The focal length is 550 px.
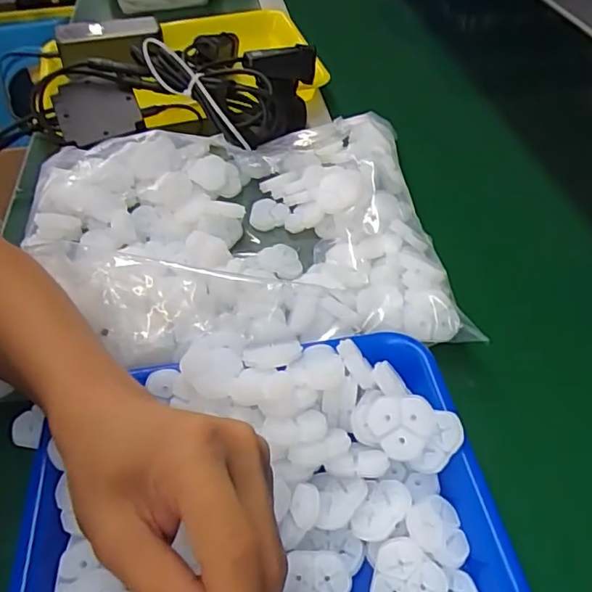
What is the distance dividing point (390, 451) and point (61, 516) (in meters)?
0.187

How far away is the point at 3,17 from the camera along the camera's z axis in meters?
1.525

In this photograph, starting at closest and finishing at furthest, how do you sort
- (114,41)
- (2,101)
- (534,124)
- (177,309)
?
(177,309) → (114,41) → (534,124) → (2,101)

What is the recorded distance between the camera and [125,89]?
555 mm

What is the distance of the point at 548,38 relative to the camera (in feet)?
3.090

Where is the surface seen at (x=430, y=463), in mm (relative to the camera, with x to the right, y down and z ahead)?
(76, 95, 311)

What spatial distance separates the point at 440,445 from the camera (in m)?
0.310

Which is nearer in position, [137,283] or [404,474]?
[404,474]

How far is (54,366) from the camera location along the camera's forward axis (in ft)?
0.897

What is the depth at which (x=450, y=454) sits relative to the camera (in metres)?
0.308

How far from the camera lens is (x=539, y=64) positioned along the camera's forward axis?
3.328 feet

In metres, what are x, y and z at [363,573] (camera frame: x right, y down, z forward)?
(0.036, 0.147, 0.291)

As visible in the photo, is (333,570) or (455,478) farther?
(455,478)

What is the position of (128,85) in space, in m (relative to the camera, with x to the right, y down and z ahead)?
(-0.169, -0.211, 0.551)

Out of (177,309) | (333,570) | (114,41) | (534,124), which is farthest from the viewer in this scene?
(534,124)

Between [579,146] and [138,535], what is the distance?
1.411m

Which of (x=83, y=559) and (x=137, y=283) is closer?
(x=83, y=559)

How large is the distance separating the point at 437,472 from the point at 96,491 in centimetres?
19.0

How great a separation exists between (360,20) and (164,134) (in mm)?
1028

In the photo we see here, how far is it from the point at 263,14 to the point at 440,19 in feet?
1.452

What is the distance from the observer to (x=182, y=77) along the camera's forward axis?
1.799 feet

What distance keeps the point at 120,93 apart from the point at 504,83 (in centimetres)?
81.7

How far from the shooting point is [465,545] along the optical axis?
0.290 meters
